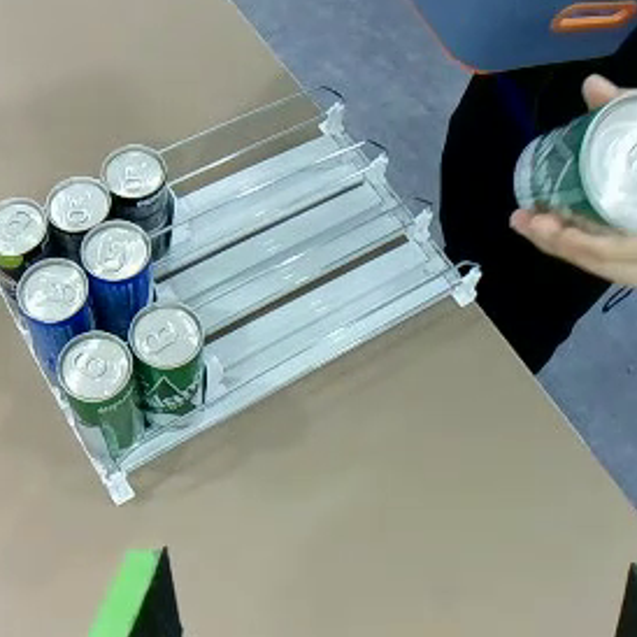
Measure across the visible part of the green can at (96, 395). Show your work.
Real size: about 4.6 cm
Endpoints: (67, 400), (134, 389)
Size in pixels = sqrt((134 - 67)^2 + (400 - 389)^2) = 68 px
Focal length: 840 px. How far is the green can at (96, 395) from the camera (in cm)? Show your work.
Depth = focal length * real size / size in pixels = 840 * 4.6 / 68 = 56.8 cm
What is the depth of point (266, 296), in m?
0.74
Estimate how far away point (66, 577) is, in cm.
61.0
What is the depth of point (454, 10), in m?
0.54
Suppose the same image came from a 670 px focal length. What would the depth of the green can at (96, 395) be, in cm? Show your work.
Depth = focal length * real size / size in pixels = 670 * 4.6 / 68 = 45.3 cm
